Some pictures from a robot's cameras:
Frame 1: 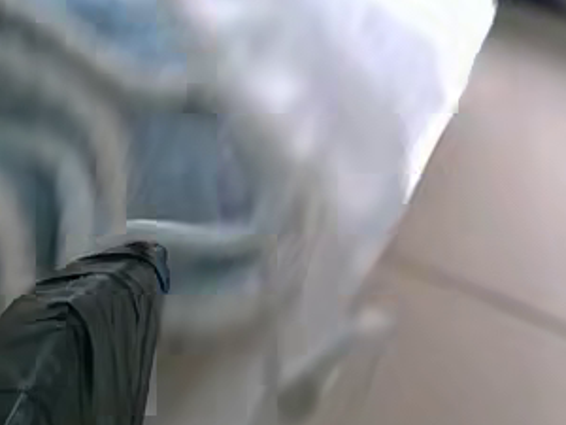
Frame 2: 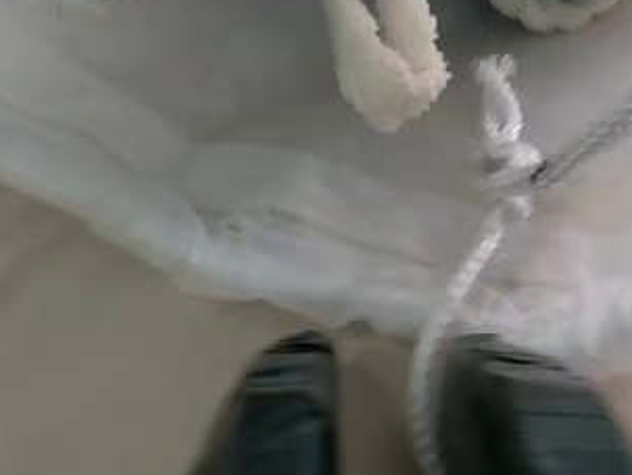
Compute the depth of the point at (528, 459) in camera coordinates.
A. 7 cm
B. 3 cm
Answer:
A
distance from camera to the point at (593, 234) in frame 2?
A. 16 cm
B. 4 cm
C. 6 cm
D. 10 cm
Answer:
D
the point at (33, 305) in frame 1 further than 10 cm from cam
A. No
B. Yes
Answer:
A
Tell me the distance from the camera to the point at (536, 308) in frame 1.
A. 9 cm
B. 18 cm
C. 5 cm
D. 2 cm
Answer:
B
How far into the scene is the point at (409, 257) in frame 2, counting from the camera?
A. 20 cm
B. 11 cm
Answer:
B
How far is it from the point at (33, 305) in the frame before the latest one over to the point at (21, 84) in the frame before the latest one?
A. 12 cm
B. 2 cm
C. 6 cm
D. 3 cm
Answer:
C
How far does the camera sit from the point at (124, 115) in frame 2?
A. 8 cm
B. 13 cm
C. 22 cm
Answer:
B
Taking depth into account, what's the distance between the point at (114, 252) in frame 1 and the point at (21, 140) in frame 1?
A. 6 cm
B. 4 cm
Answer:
B
